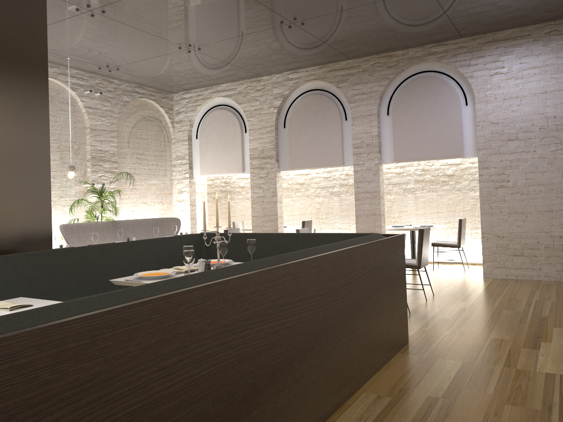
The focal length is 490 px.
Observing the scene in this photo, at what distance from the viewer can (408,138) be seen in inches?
331

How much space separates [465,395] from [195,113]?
28.7ft

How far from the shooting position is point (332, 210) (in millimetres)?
10683

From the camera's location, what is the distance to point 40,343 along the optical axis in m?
1.37

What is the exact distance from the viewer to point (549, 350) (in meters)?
4.03

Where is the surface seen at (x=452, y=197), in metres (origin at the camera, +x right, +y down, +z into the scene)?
(3.29, 0.13, 9.40)

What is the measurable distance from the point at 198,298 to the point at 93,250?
252 centimetres

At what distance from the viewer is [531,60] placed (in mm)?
7387

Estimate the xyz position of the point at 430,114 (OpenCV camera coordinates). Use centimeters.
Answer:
(252, -129, 823)

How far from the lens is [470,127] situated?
795cm

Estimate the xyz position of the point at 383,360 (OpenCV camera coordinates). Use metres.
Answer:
(0.80, 1.33, 3.80)

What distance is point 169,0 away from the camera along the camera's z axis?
6029mm

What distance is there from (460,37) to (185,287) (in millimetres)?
7221

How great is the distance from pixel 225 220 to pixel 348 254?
906cm

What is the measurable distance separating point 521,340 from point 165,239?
344cm

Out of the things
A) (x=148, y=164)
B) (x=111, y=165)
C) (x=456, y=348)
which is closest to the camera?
(x=456, y=348)

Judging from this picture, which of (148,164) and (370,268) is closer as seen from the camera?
(370,268)

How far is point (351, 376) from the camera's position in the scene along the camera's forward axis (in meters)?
3.24

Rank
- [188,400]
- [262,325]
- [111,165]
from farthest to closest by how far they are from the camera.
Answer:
[111,165] → [262,325] → [188,400]

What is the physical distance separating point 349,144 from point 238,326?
7144 mm

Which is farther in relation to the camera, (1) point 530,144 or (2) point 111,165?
(2) point 111,165

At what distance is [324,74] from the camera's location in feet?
30.0

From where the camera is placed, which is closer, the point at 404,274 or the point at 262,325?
the point at 262,325
